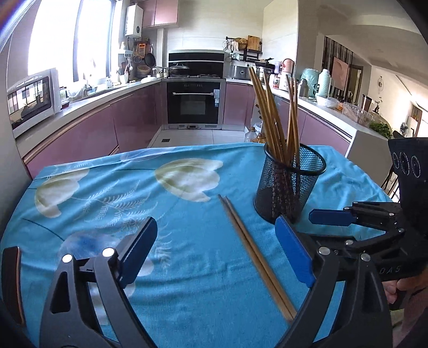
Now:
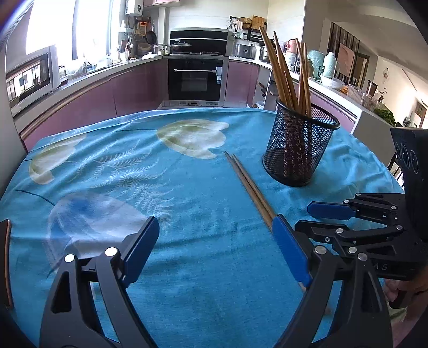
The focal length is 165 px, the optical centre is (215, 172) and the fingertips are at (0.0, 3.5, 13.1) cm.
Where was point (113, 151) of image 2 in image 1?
[115, 192]
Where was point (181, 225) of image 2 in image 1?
[178, 265]
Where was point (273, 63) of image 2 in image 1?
[261, 106]
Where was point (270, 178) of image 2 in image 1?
[259, 219]
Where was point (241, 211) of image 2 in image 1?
[231, 252]
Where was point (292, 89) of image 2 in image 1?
[281, 131]
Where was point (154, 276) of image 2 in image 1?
[157, 306]
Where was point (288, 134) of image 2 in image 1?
[276, 179]
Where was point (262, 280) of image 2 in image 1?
[248, 310]
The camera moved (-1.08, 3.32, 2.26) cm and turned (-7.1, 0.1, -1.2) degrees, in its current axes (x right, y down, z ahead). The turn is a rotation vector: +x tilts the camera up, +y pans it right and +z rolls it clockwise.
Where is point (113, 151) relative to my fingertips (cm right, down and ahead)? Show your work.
Match in image 1: (115, 192)
Lens distortion: too large to triangulate
Depth by eye ≈ 22.7 cm
Right of the camera ≈ -16.4 cm
Down from the camera ≈ -3.4 cm
From the fingertips = (right, down, depth) − fingertips = (-16.4, -3.4, 22.7) − (0.0, 3.5, 13.1) = (-16.4, -6.9, 9.6) cm
Between the fingers? no
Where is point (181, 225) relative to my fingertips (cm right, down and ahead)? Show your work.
Match in image 1: (178, 265)
Lens distortion: too large to triangulate
Depth by eye ≈ 15.6 cm
Right of the camera ≈ -3.4 cm
Down from the camera ≈ 5.2 cm
From the fingertips = (right, down, depth) − fingertips = (-3.4, 5.2, 15.6) − (0.0, 3.5, 13.1) = (-3.4, 1.7, 2.5) cm
Between the fingers? no
